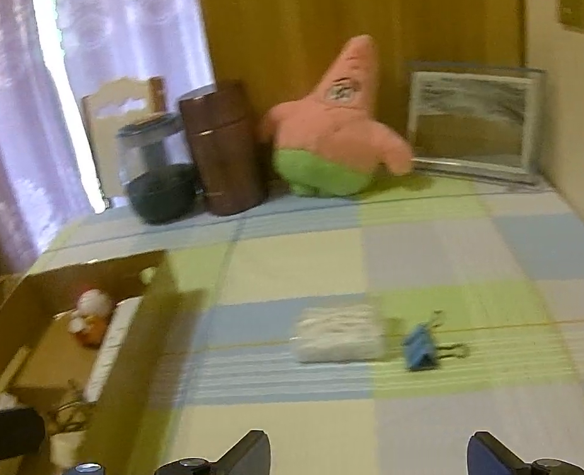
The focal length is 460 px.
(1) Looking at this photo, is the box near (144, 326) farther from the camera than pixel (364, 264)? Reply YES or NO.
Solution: NO
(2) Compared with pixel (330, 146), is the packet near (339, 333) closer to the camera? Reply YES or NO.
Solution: YES
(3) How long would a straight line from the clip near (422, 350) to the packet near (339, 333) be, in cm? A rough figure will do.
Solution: About 7 centimetres, straight-line.
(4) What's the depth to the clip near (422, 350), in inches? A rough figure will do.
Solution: Approximately 15 inches.
